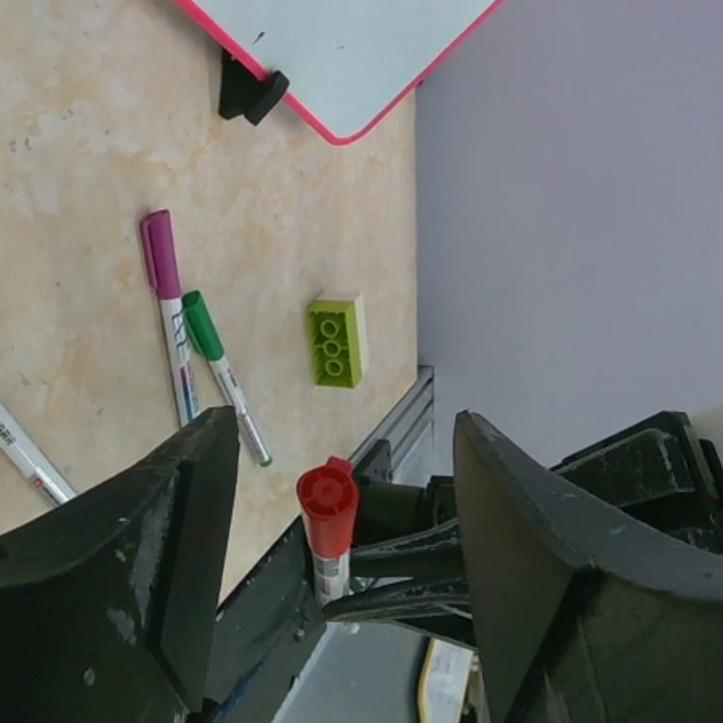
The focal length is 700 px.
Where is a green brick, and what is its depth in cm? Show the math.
Position in the image: (335, 318)
Endpoints: (333, 296), (342, 387)
Size in the image = √((342 − 333)² + (387 − 296)²) = 91 px
Real size ≈ 7.1 cm
Depth = focal length × real size / size in the image = 700 × 7.1 / 91 = 54.6 cm
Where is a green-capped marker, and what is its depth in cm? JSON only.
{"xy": [202, 334], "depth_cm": 36.4}
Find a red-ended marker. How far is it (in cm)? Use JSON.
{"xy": [326, 489], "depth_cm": 14.2}
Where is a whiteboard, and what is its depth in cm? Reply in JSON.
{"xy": [345, 21], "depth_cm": 37.8}
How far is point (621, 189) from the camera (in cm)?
75.9
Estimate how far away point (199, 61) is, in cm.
35.9
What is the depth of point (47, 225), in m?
0.268
